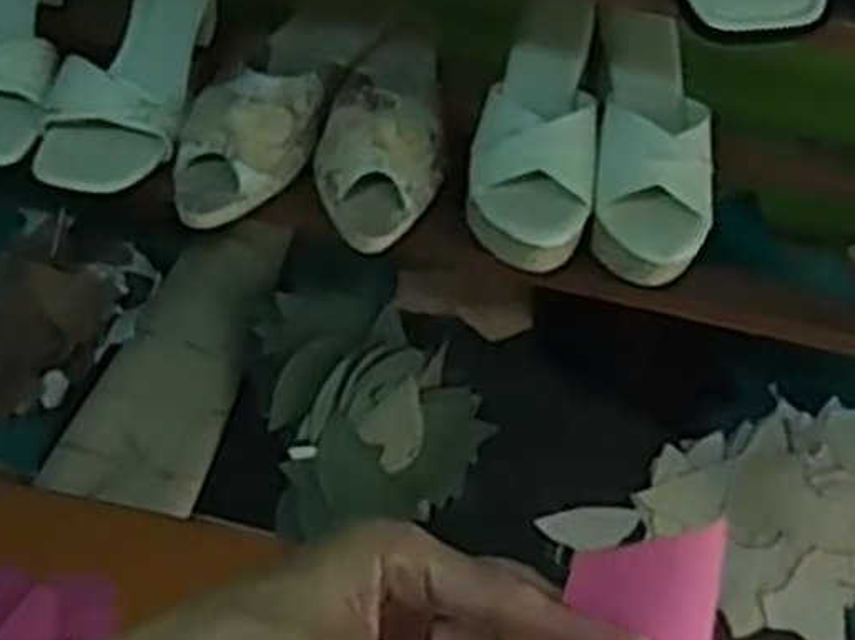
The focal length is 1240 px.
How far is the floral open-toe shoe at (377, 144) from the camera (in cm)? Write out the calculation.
Opposite edges: (379, 39), (377, 256)
Actual size across the line of sight: about 15.7 cm
Size in the image = sqrt((379 - 377)^2 + (256 - 39)^2) = 217 px
Depth = focal length * actual size / size in the image = 1240 * 15.7 / 217 = 89.7 cm
